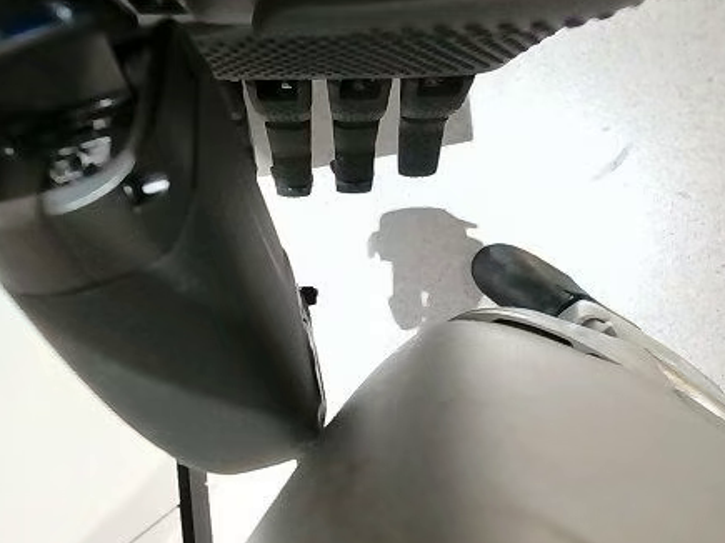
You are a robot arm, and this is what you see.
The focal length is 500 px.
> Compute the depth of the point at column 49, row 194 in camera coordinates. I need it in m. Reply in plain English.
The distance between the lens and the point at column 49, row 194 is 0.043 m.
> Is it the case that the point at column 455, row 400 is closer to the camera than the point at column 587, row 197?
Yes.
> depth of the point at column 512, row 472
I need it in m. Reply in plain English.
Seen from the camera, the point at column 512, row 472 lies at a depth of 0.064 m.
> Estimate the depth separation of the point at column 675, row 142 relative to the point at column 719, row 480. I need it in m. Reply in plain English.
From the camera, the point at column 675, row 142 is more distant than the point at column 719, row 480 by 0.524 m.
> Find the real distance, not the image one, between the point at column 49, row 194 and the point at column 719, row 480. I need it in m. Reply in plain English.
Between the point at column 49, row 194 and the point at column 719, row 480, the distance is 0.095 m.
